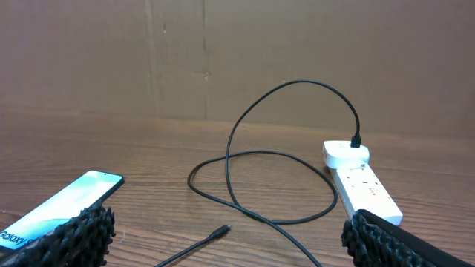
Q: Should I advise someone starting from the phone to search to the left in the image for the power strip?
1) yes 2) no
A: 2) no
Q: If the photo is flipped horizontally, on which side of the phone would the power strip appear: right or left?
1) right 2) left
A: 2) left
